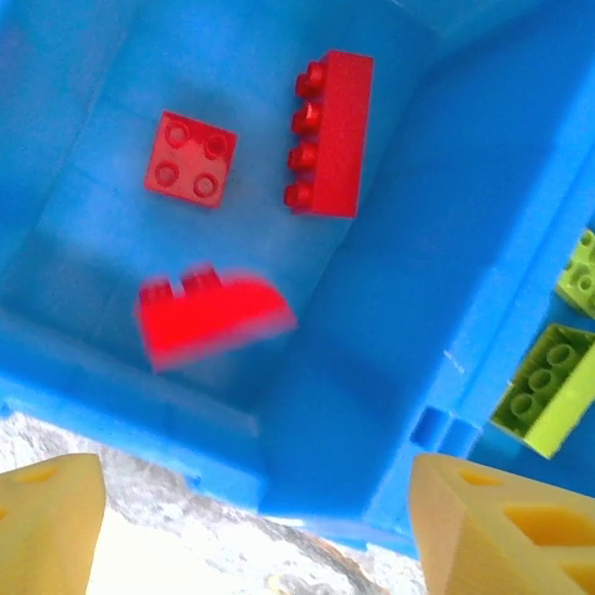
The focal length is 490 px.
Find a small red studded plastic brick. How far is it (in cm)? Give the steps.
Pixel: (191, 151)
Edges: (153, 149), (228, 172)
Size in pixels = sqrt((228 - 153)**2 + (172 - 149)**2) = 78 px
True size ~ 3.1 cm
Distance from the camera = focal length * true size / size in pixels = 490 * 3.1 / 78 = 19.5 cm
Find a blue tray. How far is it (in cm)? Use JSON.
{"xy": [8, 232], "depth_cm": 17.6}
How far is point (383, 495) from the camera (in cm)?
13.2
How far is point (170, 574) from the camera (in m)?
0.247
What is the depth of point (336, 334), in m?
0.194
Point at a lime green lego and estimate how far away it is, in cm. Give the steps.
Pixel: (569, 366)
Edges: (520, 439), (591, 333)
Size in pixels = sqrt((591 - 520)**2 + (439 - 333)**2) = 128 px
True size ~ 6.4 cm
Distance from the camera = focal length * true size / size in pixels = 490 * 6.4 / 128 = 24.5 cm
